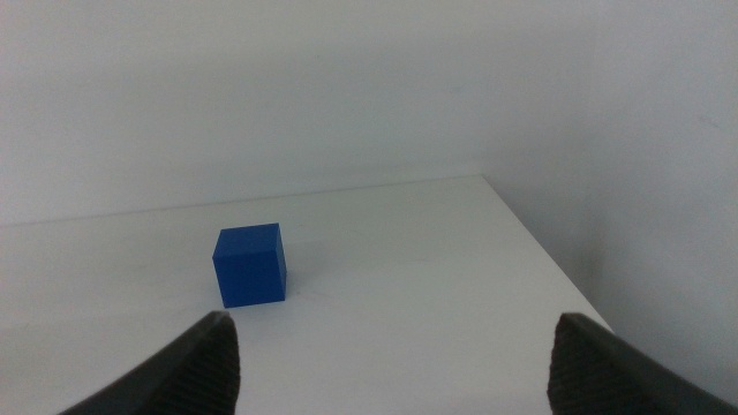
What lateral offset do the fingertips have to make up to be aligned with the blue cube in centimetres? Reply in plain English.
The lateral shift required before the jaws line up with the blue cube is 10.4 centimeters to the left.

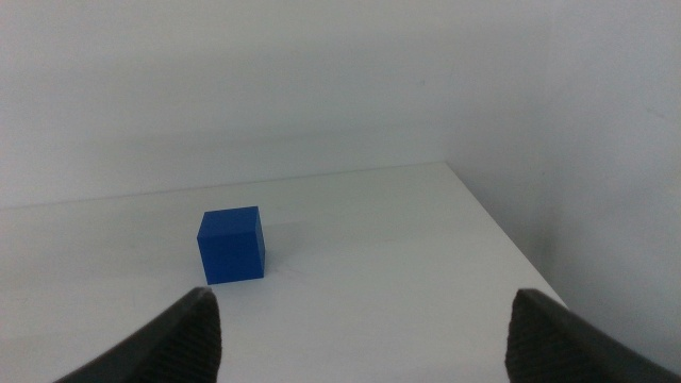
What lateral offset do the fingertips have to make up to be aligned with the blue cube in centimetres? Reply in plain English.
The lateral shift required before the jaws line up with the blue cube is 10.4 centimeters to the left.

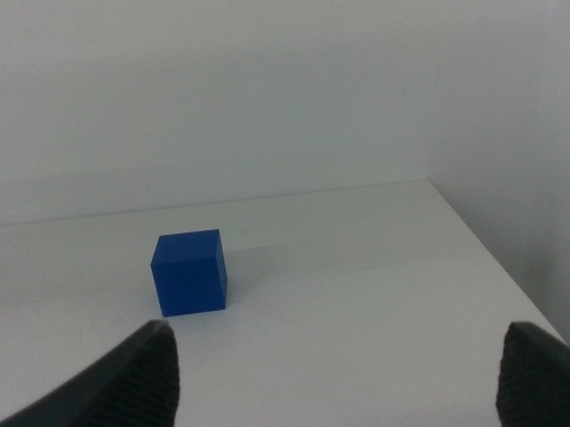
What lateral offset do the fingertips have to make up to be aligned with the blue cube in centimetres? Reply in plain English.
The lateral shift required before the jaws line up with the blue cube is 10.5 centimeters to the left.

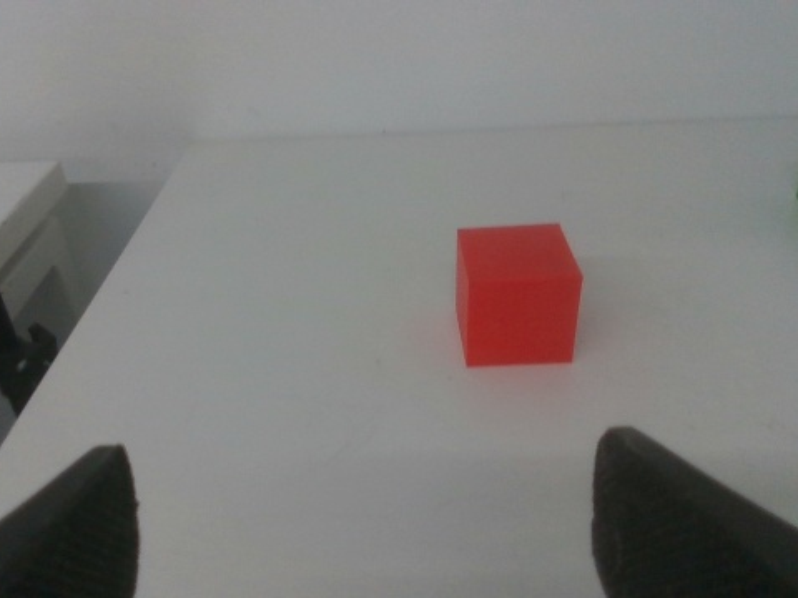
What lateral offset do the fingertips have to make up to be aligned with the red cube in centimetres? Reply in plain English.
The lateral shift required before the jaws line up with the red cube is 7.4 centimeters to the right.

